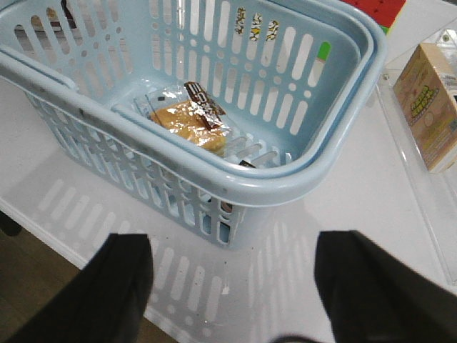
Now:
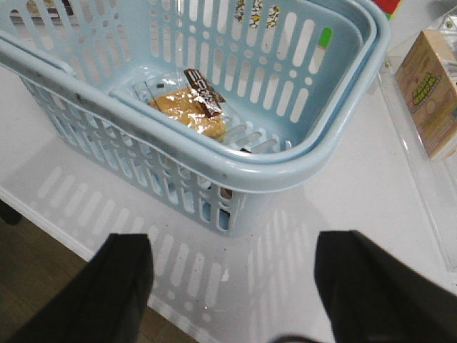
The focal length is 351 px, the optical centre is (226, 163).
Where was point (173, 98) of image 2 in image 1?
[173, 111]
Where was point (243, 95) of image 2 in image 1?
[243, 107]
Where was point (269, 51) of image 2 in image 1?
[269, 64]
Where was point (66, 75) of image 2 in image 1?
[70, 90]
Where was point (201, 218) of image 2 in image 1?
[202, 230]
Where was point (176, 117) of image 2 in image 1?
[176, 130]
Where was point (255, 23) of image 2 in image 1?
[255, 36]
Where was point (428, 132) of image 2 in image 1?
[426, 144]
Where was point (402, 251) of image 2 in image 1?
hidden
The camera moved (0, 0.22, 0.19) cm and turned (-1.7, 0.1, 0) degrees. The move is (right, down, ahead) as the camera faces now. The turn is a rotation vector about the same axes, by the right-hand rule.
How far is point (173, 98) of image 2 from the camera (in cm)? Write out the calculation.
Same point in image 1: (173, 111)
Lens distortion: small
Without the rotation = (173, 111) rotated by (1.7, -0.1, 0) degrees = (172, 100)
Shift in y = 100 − 98 = 2 px, too small to triangulate
Estimated depth ≈ 39.7 cm
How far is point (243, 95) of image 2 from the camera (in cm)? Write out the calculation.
Same point in image 1: (243, 107)
Lens distortion: small
Without the rotation = (243, 107) rotated by (1.7, -0.1, 0) degrees = (242, 96)
Shift in x = 242 − 243 = -1 px, too small to triangulate
Estimated depth ≈ 44.8 cm
